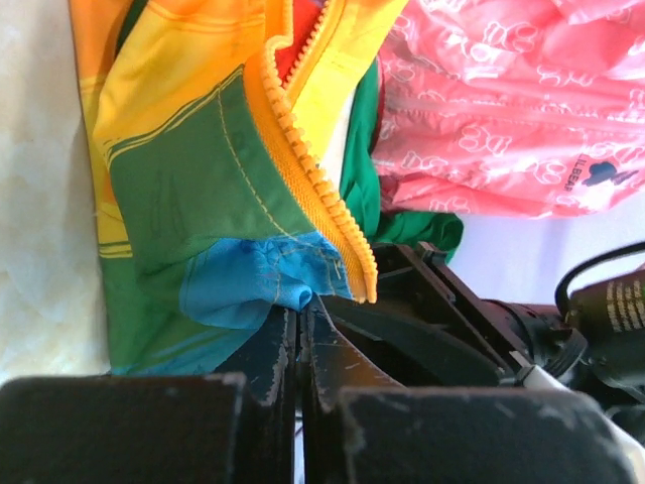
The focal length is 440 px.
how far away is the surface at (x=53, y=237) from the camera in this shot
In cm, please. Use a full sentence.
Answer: The camera is separated from the surface at (x=53, y=237) by 14 cm.
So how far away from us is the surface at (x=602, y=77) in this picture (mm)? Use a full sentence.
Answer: The distance between the lens and the surface at (x=602, y=77) is 533 mm.
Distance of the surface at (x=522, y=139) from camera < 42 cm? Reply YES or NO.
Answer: NO
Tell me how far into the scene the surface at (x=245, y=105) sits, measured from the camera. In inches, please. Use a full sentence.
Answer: The z-distance from the camera to the surface at (x=245, y=105) is 4 in.
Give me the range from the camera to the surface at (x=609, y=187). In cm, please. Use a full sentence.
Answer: The camera sees the surface at (x=609, y=187) at a depth of 65 cm.
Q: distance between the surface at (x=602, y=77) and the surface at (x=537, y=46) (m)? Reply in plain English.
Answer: Straight-line distance, the surface at (x=602, y=77) to the surface at (x=537, y=46): 0.08 m.
